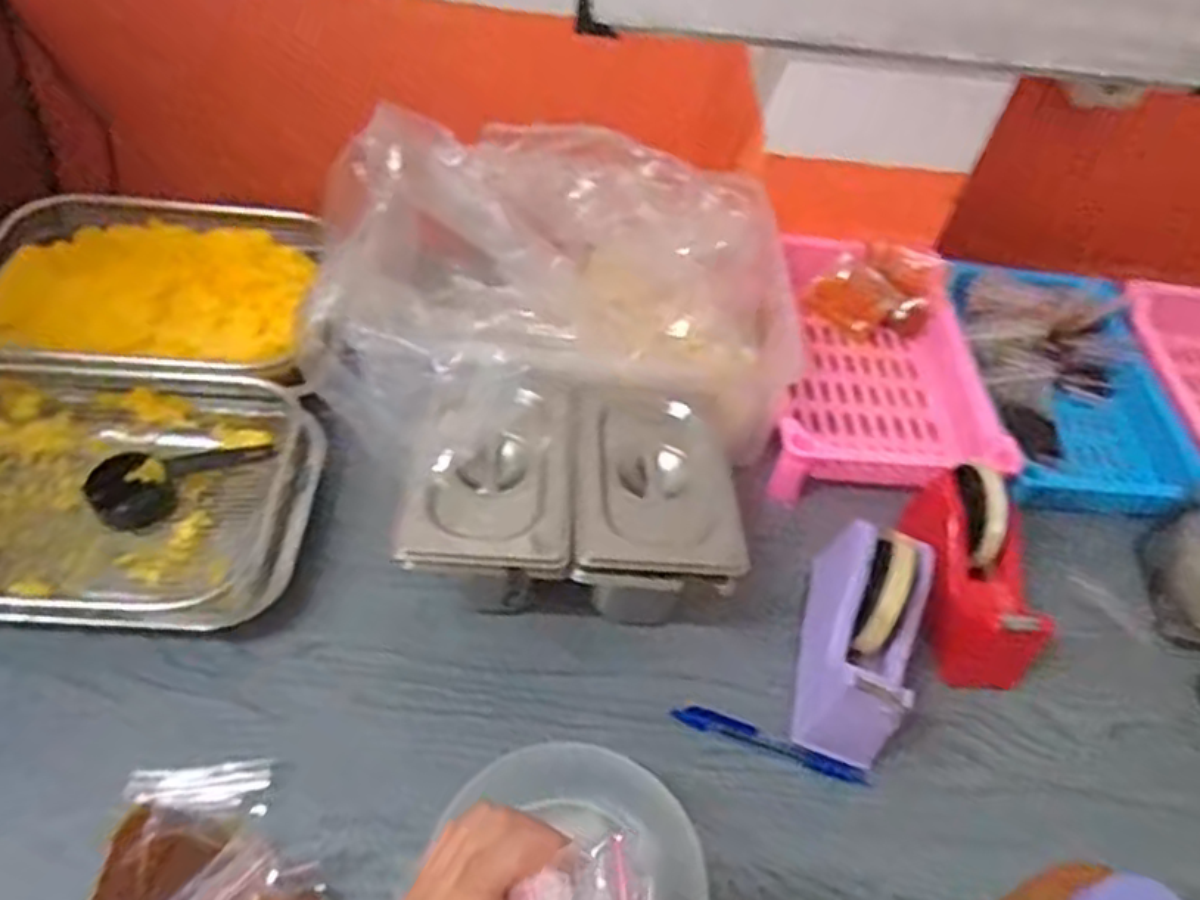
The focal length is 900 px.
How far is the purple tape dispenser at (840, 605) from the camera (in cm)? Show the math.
Edges: (875, 524), (840, 763)
True size parallel to the image plane ≈ 16.8 cm
Size in the image = √((875 − 840)² + (763 − 524)²) = 242 px
Distance from the camera = focal length × true size ÷ size in the image = 900 × 16.8 ÷ 242 = 62.5 cm
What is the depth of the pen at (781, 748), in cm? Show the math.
Edges: (672, 709), (867, 778)
True size parallel to the image plane ≈ 14.3 cm
Size in the image = √((867 − 672)² + (778 − 709)²) = 207 px
Distance from the camera = focal length × true size ÷ size in the image = 900 × 14.3 ÷ 207 = 62.2 cm
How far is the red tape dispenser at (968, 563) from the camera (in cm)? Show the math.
Edges: (945, 470), (1007, 689)
True size parallel to the image plane ≈ 17.2 cm
Size in the image = √((1007 − 945)² + (689 − 470)²) = 228 px
Distance from the camera = focal length × true size ÷ size in the image = 900 × 17.2 ÷ 228 = 67.9 cm
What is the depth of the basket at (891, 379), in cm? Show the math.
Edges: (789, 236), (789, 503)
True size parallel to the image plane ≈ 24.7 cm
Size in the image = 503 − 236 = 267 px
Distance from the camera = focal length × true size ÷ size in the image = 900 × 24.7 ÷ 267 = 83.3 cm
